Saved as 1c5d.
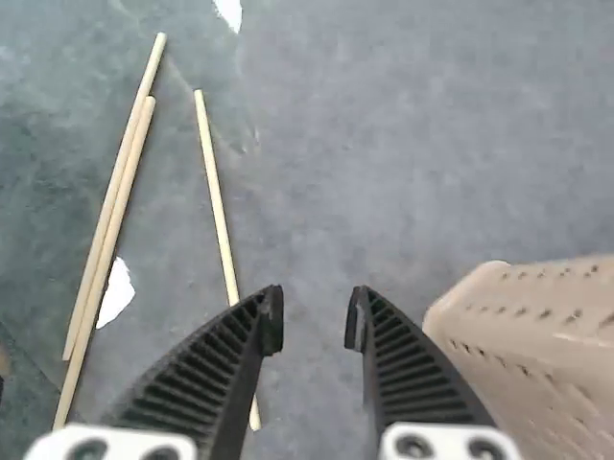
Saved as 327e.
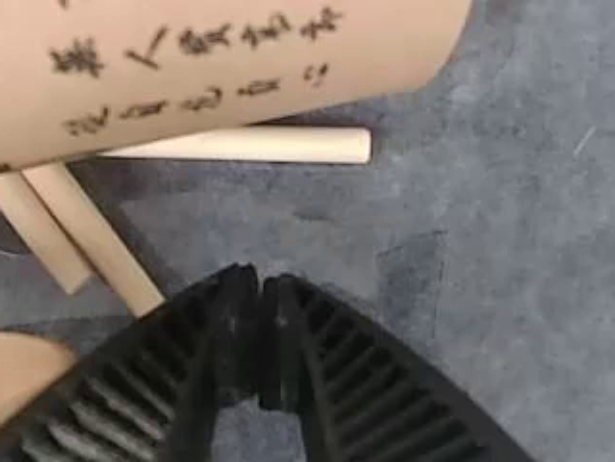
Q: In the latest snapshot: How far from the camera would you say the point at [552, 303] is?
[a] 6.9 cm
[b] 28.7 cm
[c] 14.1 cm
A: c
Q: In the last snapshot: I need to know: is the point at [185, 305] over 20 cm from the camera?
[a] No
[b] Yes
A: a
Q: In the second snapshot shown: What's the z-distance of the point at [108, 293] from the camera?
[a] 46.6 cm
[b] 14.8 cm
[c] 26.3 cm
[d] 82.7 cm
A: b
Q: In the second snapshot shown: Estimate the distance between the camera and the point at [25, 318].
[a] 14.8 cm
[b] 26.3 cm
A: a
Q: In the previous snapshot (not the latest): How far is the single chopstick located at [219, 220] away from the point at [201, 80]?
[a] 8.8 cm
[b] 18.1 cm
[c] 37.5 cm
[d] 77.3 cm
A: a
